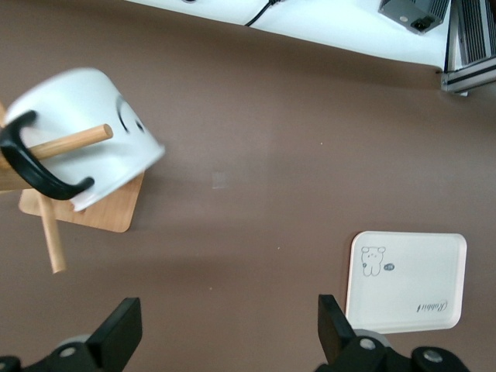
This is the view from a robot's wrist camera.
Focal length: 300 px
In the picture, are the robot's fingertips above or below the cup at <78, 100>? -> below
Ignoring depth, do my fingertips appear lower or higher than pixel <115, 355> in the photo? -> higher
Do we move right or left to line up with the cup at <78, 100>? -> left
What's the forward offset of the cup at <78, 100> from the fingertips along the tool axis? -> 0.058 m
